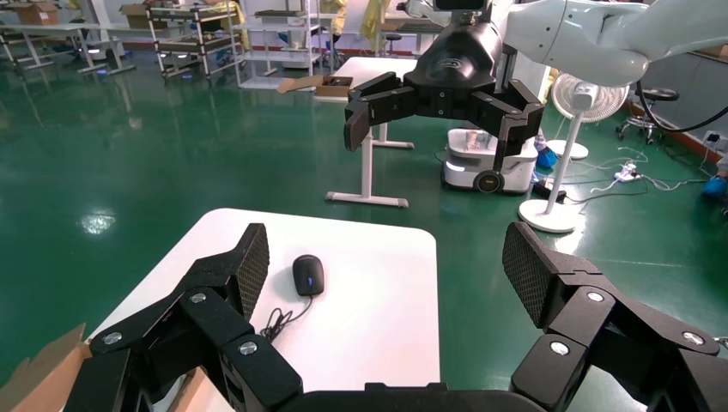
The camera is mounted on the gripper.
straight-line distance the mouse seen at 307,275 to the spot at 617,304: 549 millimeters
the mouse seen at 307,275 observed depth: 620 millimeters
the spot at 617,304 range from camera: 103 millimeters
